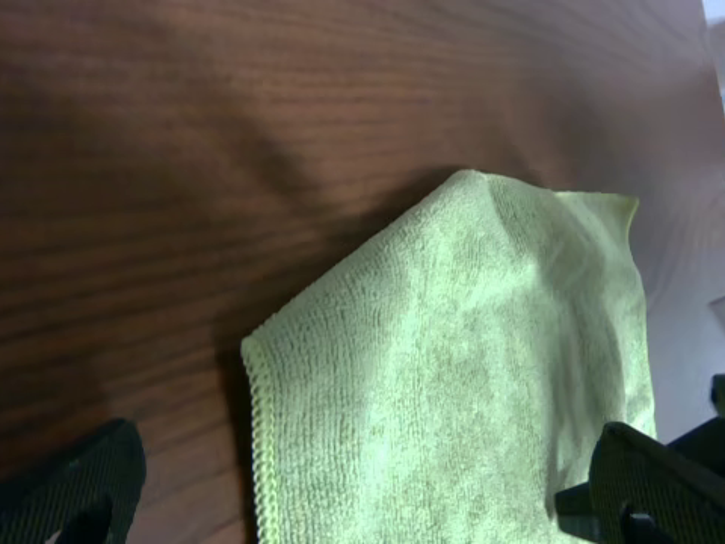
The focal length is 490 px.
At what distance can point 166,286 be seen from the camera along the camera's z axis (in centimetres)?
12.2

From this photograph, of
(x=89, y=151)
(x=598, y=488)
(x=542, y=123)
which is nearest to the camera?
(x=598, y=488)

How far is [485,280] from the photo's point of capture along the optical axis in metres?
0.201

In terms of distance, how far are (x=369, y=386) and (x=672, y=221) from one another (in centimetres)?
42.7

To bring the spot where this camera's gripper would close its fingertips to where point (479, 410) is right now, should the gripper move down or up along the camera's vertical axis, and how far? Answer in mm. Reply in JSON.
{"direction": "down", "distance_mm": 20}

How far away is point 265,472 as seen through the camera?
127mm

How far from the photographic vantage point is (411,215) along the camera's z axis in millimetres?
177

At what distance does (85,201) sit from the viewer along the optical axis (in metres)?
0.111

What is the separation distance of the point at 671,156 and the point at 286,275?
490 millimetres

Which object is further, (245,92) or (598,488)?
(245,92)

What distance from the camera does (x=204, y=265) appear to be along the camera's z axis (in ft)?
0.424

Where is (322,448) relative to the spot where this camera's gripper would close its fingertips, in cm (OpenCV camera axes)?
(-1.0, 1.6, 4.3)

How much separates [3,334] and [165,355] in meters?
0.033

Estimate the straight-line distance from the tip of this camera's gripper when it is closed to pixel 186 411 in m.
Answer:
0.050

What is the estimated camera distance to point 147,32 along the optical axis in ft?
0.416

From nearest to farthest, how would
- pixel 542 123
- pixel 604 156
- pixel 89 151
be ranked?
pixel 89 151, pixel 542 123, pixel 604 156

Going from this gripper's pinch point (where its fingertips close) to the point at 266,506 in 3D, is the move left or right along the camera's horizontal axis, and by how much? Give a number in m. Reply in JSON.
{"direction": "left", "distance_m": 0.024}

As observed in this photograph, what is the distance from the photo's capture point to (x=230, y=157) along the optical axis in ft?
0.455

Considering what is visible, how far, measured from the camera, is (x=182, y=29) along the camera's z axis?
0.133 metres

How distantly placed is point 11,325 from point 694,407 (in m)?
0.503

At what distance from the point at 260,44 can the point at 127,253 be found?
3.08 inches

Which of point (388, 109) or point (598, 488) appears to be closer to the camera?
point (598, 488)

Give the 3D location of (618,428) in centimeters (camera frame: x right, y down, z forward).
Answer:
(4.6, 2.8, 8.8)

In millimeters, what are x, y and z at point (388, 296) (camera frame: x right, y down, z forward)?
(9, 8, 162)

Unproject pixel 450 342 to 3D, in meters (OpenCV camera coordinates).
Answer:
(0.033, 0.026, 0.185)

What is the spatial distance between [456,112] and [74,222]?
168 mm

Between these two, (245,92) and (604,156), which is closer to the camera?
(245,92)
